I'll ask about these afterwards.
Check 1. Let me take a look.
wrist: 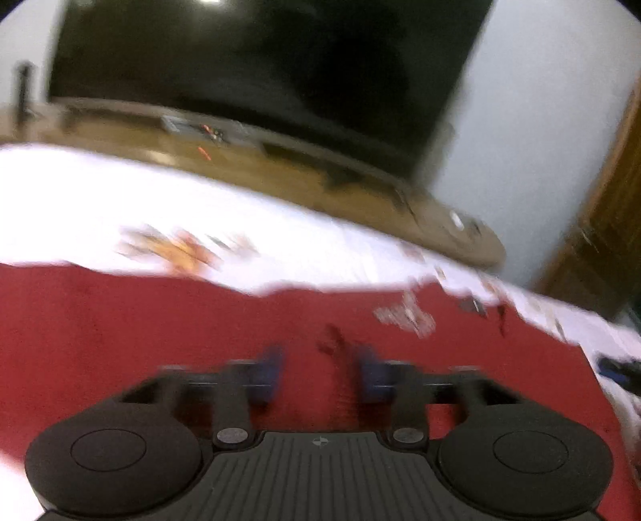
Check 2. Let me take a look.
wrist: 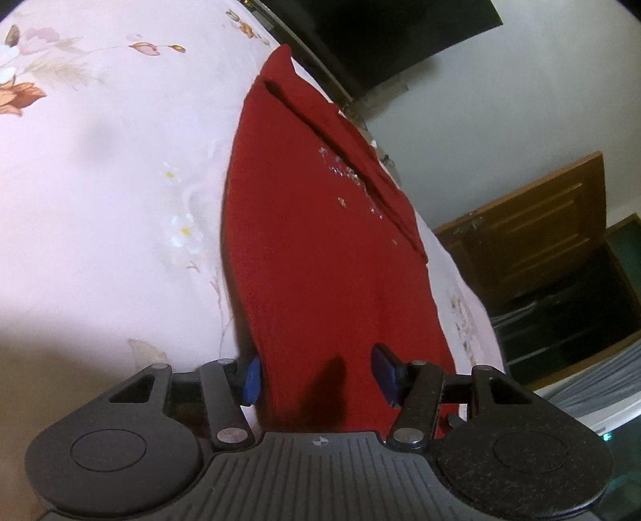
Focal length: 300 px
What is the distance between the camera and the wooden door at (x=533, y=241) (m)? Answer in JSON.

{"estimate_m": 1.556}

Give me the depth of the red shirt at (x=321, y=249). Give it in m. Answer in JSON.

{"estimate_m": 0.233}

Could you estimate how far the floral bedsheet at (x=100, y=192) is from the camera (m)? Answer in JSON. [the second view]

{"estimate_m": 0.102}

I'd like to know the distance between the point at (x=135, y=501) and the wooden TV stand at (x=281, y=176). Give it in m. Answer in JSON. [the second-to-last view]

{"estimate_m": 0.667}

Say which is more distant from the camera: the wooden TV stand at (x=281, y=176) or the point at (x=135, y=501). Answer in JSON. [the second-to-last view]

{"estimate": "wooden TV stand at (x=281, y=176)"}

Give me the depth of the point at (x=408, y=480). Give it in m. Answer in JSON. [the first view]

{"estimate_m": 0.047}

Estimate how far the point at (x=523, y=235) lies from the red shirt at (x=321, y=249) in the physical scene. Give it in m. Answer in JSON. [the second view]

{"estimate_m": 1.813}

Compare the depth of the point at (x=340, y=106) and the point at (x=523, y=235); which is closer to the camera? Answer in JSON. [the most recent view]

{"estimate": "point at (x=340, y=106)"}

